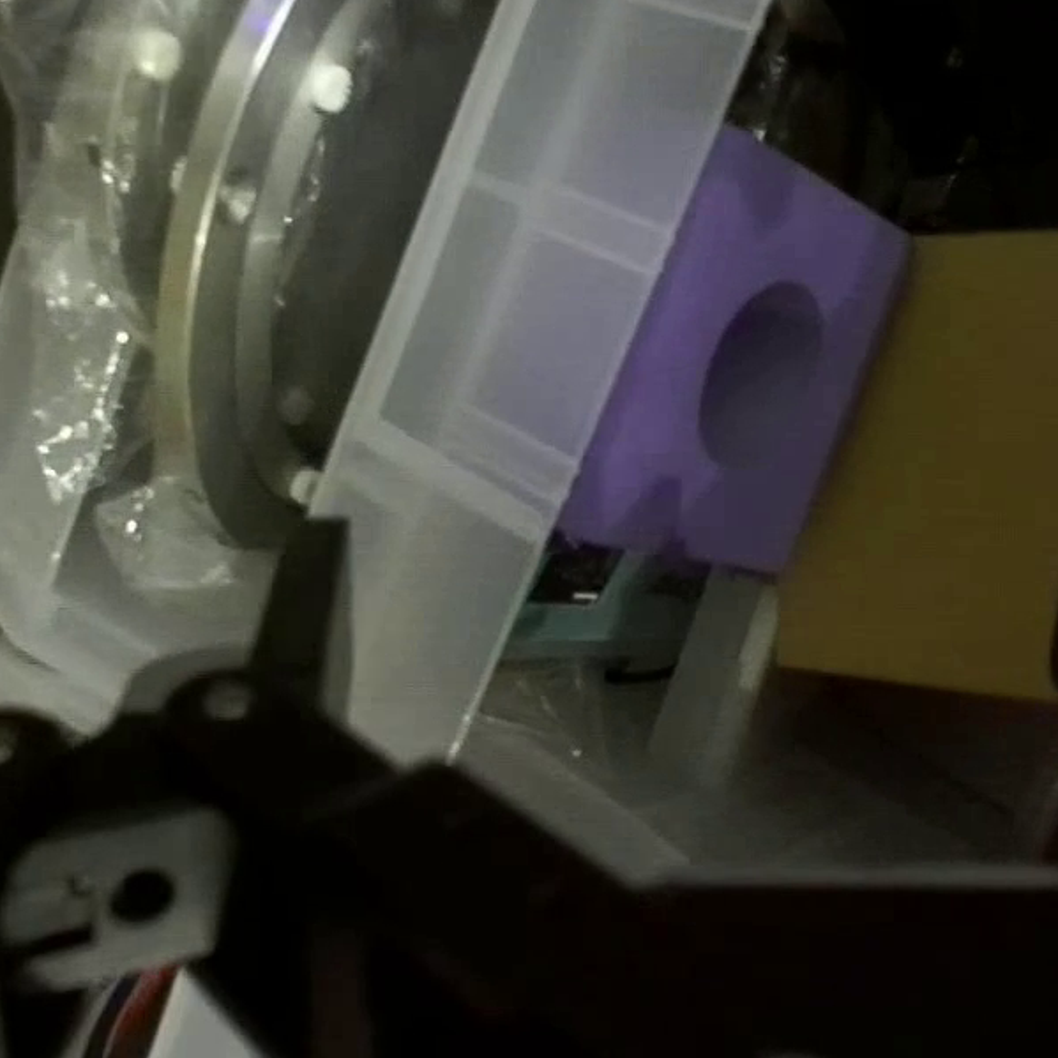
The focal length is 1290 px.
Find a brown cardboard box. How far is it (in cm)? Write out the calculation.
Location: (1051, 444)
Edges: (1020, 700), (1057, 232)
Size in pixels = √((1057 − 1020)² + (700 − 232)²) = 469 px
Physical size ≈ 9.9 cm
Distance = focal length × physical size / size in pixels = 1290 × 9.9 / 469 = 27.2 cm
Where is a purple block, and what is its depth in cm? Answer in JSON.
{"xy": [755, 359], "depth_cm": 24.7}
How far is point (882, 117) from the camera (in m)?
0.32
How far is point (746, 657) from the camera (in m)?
0.32
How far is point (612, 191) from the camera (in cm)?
21.6
